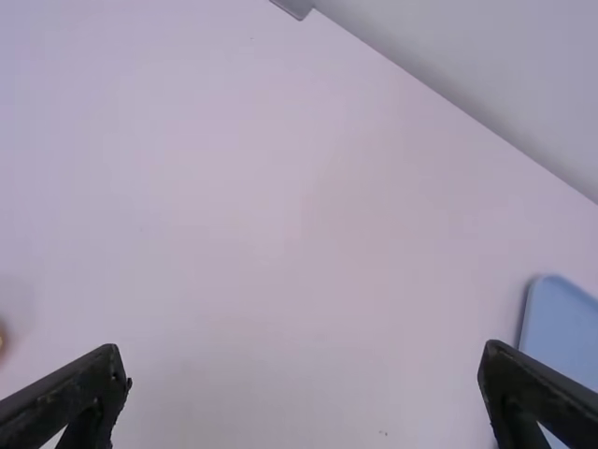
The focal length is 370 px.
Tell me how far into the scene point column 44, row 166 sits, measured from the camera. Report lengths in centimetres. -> 25.1 cm from the camera.
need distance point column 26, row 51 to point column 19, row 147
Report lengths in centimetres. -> It's about 8.3 cm.
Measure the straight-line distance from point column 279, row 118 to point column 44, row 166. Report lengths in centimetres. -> Close to 18.7 cm.
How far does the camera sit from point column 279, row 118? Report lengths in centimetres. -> Around 33.1 cm.
